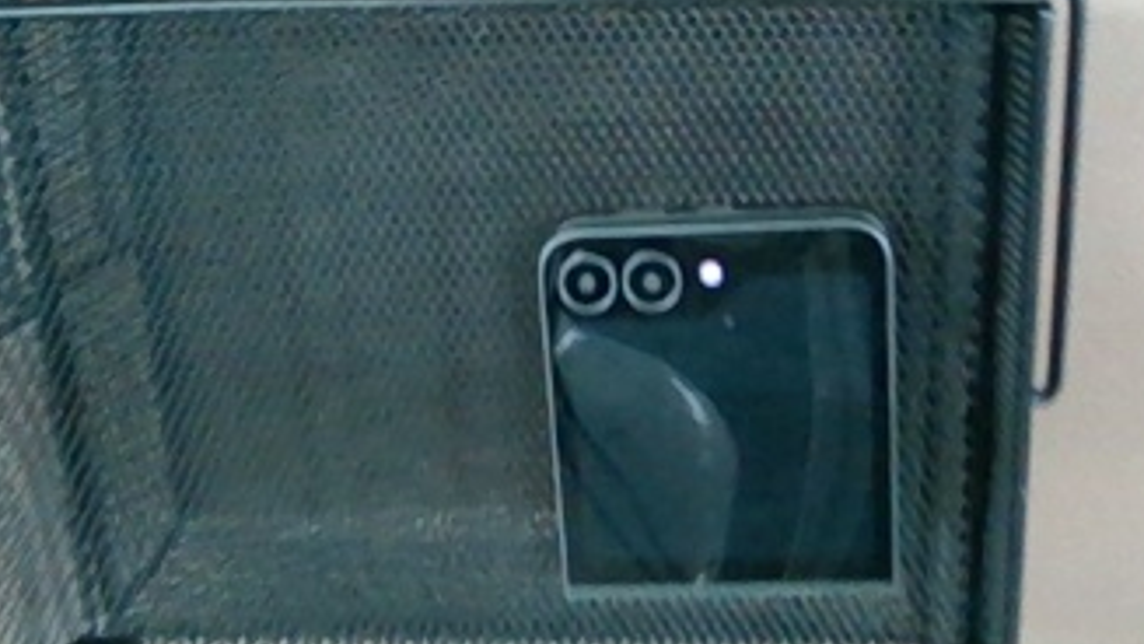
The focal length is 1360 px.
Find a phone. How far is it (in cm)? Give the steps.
Position in the image: (718, 341)
Edges: (555, 408), (894, 395)
Span in pixels = sqrt((894 - 555)**2 + (408 - 395)**2) = 339 px
Real span ~ 7.1 cm
Depth = focal length * real span / span in pixels = 1360 * 7.1 / 339 = 28.5 cm
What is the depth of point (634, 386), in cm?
28.2
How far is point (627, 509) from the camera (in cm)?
28.9
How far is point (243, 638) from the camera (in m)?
0.391
